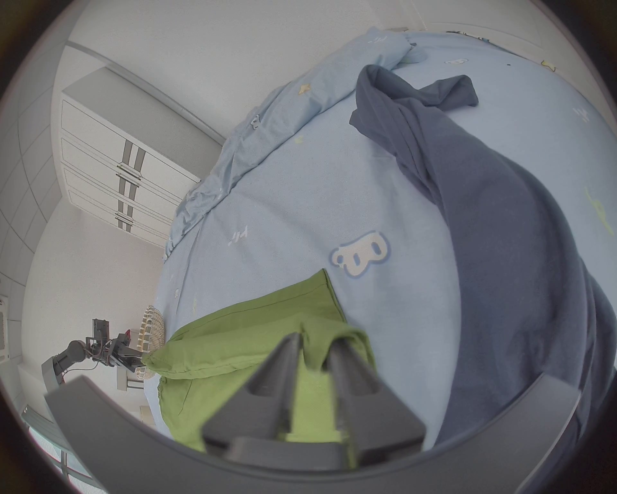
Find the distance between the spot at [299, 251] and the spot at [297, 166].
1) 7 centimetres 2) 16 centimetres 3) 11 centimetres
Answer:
2)
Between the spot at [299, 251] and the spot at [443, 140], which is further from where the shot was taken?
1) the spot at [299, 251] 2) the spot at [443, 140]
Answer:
1)
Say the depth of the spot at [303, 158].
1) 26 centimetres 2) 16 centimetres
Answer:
1)
